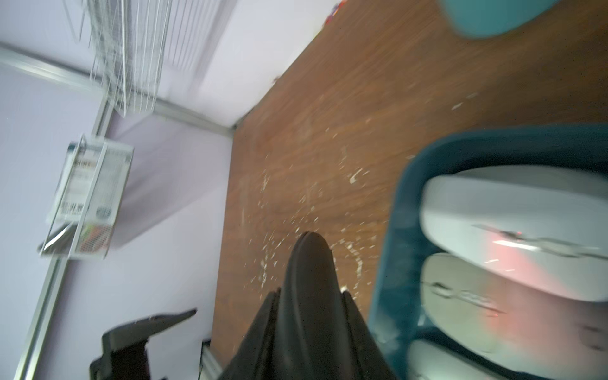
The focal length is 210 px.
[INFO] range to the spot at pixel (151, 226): 0.658 m
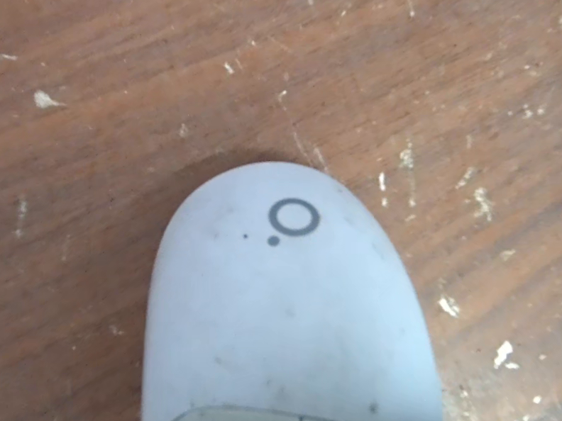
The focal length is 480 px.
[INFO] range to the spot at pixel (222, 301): 0.094 m
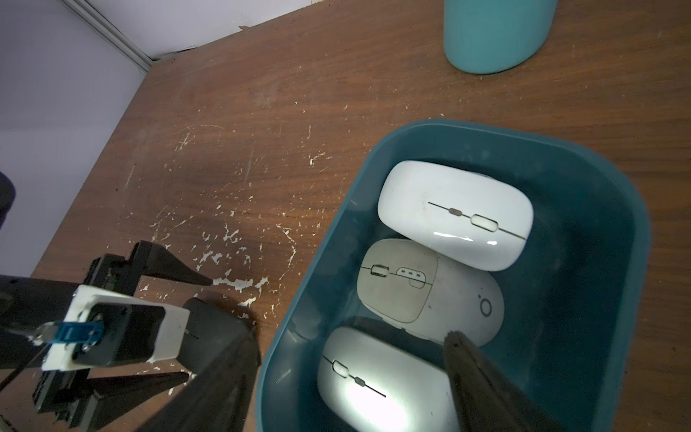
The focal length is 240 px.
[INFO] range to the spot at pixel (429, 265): 0.175 m
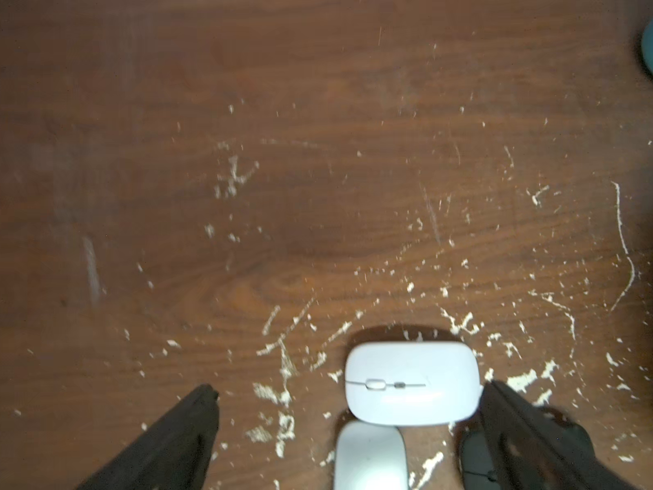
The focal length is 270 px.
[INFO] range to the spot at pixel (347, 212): 0.257 m
